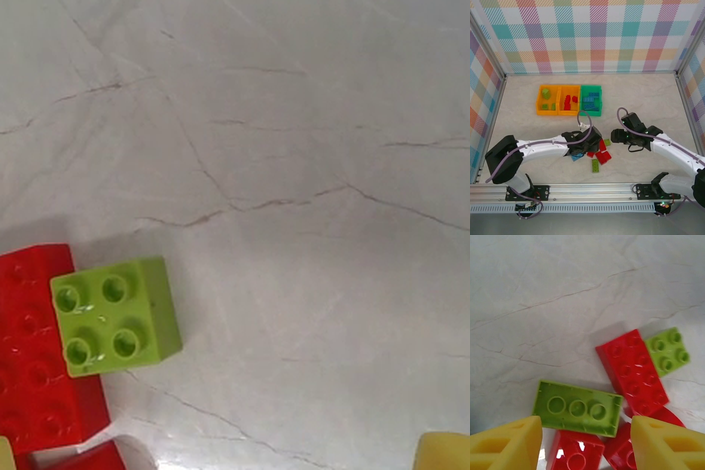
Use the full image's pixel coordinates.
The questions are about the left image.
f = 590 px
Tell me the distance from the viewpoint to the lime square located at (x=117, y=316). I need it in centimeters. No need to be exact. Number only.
17
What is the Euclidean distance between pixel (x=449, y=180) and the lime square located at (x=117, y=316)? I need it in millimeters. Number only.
103
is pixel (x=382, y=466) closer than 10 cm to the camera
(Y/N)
N.
